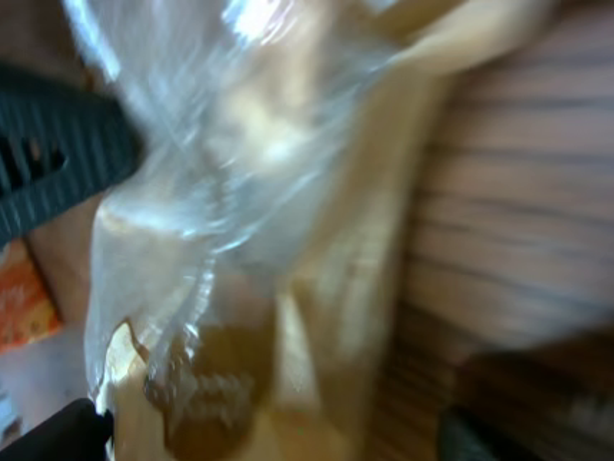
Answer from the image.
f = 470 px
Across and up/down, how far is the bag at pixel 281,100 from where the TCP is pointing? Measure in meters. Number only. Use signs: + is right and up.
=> [+0.00, +0.06]
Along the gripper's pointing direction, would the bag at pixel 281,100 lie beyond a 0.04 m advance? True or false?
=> False.
